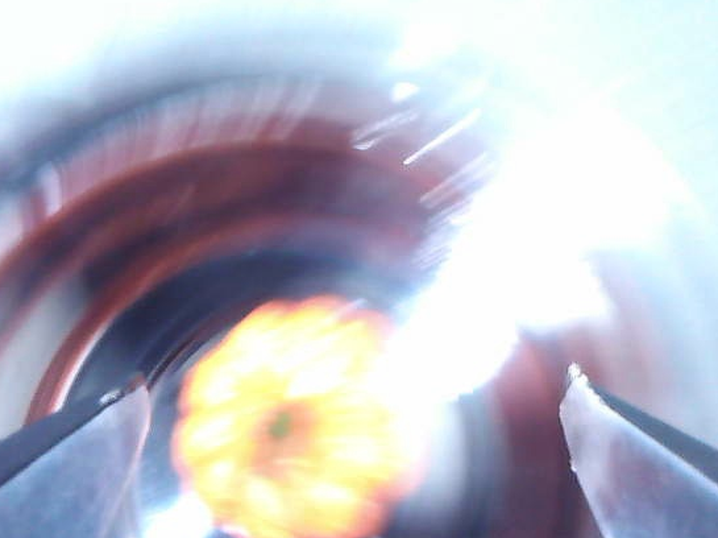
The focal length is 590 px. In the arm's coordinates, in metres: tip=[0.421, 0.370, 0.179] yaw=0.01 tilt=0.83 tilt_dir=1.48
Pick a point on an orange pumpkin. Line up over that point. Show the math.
Orange pumpkin: pixel (279, 442)
Where the gripper would land: (335, 435)
Error right in the image ≈ -0.016 m
Error up in the image ≈ -0.003 m
Image right, in the arm's axes = (cos(yaw), sin(yaw)) = (cos(0.01), sin(0.01)) = (1.000, 0.010)
Image up, in the arm's axes = (-sin(yaw), cos(yaw)) = (-0.010, 1.000)
Move = error right · image right + error up · image up = -0.016 · (1.000, 0.010) + (-0.003) · (-0.010, 1.000) = (-0.016, -0.003) m
Target = tip + move = (0.421, 0.370) + (-0.016, -0.003) = (0.405, 0.367) m
Distance to move = √((-0.016)² + (-0.003)²) = 0.016 m
Already lined up (within 0.02 m)? 0.016 < 0.02, so yes
